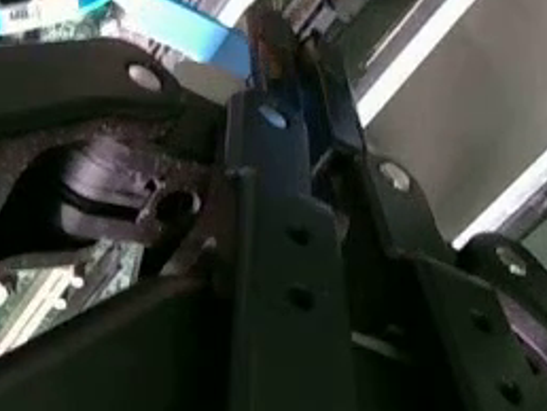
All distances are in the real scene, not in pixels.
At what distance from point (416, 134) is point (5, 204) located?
0.20m

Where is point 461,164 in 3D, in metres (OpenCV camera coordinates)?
(0.056, -0.013, 0.257)

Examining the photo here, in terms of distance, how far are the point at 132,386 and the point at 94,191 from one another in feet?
0.13

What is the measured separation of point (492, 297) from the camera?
0.10 meters

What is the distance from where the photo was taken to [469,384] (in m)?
0.09

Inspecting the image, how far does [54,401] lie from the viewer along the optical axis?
0.231ft

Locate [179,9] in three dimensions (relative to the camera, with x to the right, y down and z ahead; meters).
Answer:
(-0.017, -0.036, 0.149)

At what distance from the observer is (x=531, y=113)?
0.23 m

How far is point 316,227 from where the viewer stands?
98 millimetres

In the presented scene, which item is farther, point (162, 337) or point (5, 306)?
point (5, 306)

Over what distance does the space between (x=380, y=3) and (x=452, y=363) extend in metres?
0.11

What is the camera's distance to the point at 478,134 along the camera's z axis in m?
0.26

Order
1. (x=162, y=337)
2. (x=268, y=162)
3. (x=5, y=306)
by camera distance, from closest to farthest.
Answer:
(x=162, y=337) → (x=268, y=162) → (x=5, y=306)

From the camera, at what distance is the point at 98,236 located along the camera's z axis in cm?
11.0

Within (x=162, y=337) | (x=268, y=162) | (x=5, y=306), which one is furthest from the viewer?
(x=5, y=306)

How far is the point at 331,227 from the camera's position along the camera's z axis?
0.328 feet

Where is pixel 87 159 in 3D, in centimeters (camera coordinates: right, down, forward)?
(-2.4, -0.6, 10.6)

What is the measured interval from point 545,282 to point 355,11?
7.0cm

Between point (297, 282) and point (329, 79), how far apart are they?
0.07 metres

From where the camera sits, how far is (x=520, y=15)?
25.5cm

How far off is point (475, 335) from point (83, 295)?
13.45 inches

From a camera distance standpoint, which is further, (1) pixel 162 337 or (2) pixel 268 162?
(2) pixel 268 162
